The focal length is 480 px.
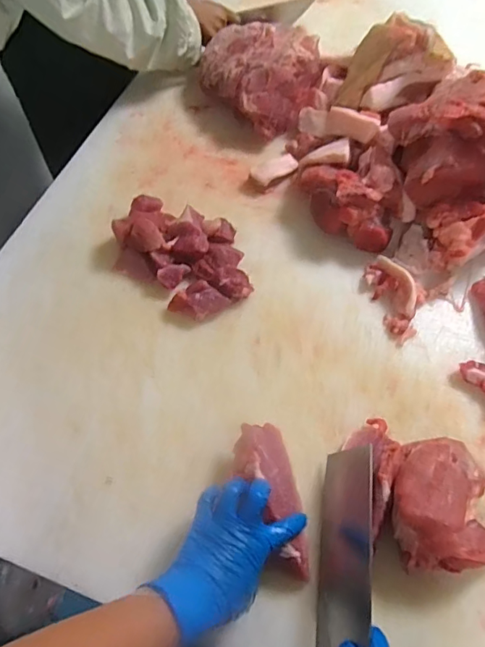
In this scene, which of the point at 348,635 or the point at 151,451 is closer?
the point at 348,635

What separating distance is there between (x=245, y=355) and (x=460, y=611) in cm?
35.7

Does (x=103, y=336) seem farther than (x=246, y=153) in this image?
No

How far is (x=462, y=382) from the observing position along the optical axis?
1.965 feet

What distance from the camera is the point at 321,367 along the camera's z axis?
0.618m

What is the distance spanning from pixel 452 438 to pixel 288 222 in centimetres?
38.1

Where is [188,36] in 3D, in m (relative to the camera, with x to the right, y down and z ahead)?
(-0.092, -0.490, 0.823)

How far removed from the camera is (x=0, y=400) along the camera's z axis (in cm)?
60.9

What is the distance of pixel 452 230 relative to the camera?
0.648m

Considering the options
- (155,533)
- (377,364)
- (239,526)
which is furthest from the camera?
(377,364)

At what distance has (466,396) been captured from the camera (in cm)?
59.0

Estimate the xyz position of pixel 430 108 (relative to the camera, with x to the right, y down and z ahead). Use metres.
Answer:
(0.240, -0.275, 0.616)

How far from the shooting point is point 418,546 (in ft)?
1.530

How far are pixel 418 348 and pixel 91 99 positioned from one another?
765 millimetres

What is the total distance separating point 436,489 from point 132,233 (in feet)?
1.619

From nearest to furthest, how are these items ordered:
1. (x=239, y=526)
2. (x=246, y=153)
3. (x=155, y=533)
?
(x=239, y=526) < (x=155, y=533) < (x=246, y=153)

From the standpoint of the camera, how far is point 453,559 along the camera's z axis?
46.4 cm

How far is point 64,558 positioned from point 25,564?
0.040 meters

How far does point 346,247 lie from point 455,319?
0.181 m

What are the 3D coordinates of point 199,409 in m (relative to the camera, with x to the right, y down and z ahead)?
(-0.053, 0.106, 0.594)

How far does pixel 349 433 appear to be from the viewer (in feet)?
1.875

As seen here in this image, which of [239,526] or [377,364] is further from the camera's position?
[377,364]

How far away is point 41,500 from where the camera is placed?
55.3cm
